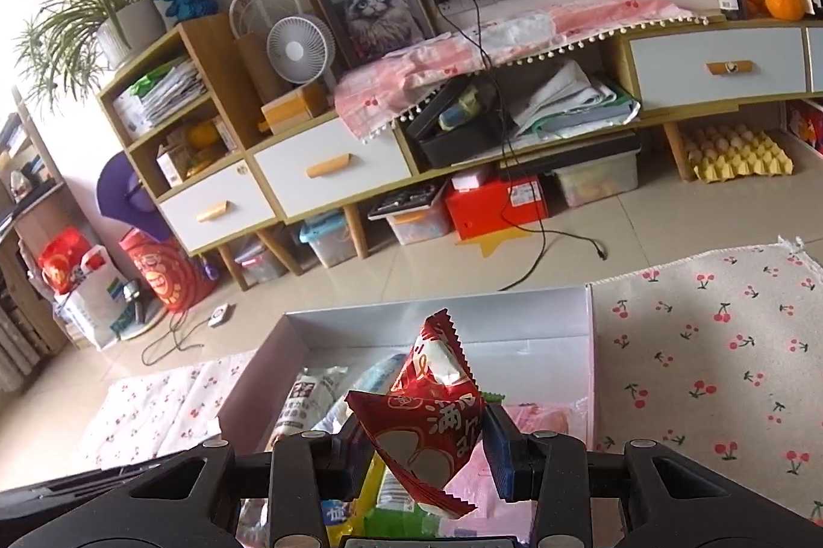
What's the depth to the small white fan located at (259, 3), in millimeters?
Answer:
About 948 mm
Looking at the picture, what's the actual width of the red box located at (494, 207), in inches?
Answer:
About 4.6 in
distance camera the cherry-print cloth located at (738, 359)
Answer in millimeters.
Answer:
About 230 mm
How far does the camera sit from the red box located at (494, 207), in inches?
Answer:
About 40.5 in
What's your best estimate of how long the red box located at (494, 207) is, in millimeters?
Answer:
About 221 mm
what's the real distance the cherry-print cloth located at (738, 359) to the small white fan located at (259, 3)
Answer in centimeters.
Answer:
About 128.6 cm
